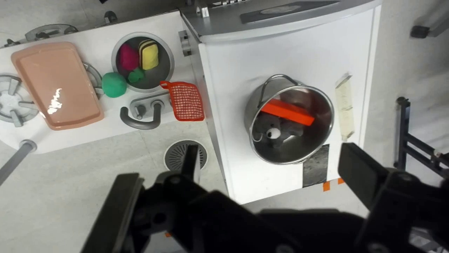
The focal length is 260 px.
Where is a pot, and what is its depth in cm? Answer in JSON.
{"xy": [282, 89], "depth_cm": 32.4}
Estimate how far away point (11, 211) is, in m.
1.37
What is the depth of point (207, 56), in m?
0.34
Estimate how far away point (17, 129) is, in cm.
71.0
